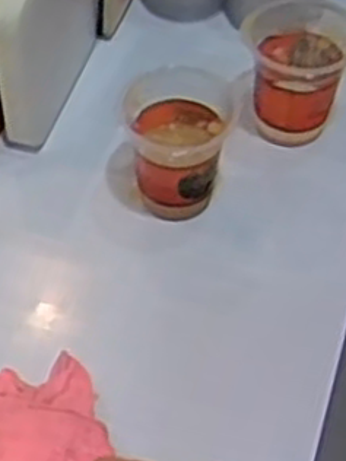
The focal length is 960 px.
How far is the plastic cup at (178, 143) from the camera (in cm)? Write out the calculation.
Opposite edges: (179, 66), (179, 220)
Physical size ≈ 12.3 cm
Size in the image = 220 - 66 = 154 px
Distance from the camera = focal length × physical size / size in the image = 960 × 12.3 / 154 = 76.7 cm
